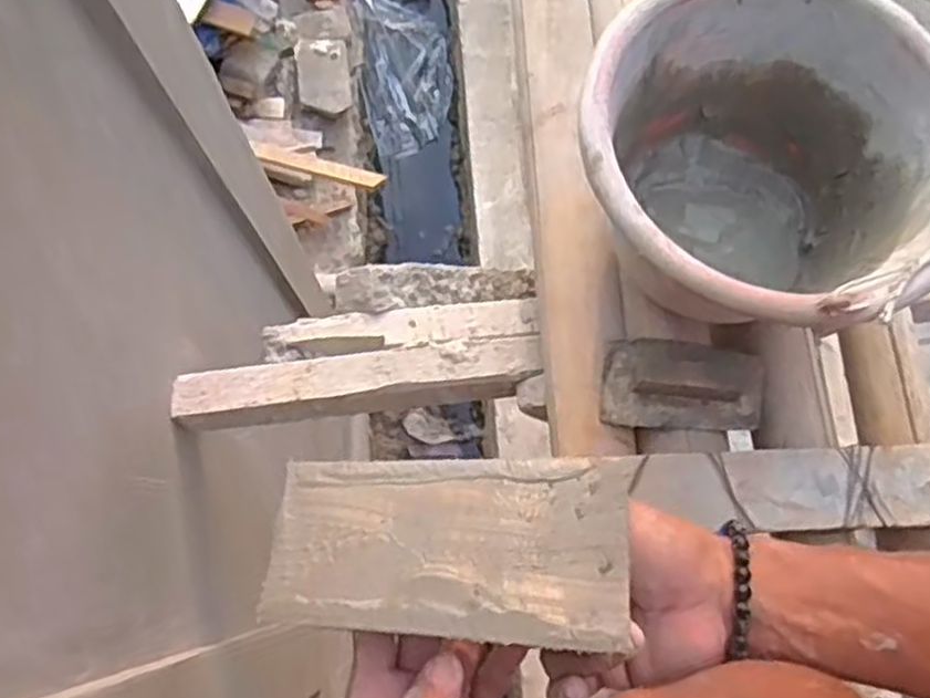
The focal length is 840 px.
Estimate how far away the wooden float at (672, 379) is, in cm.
62.9
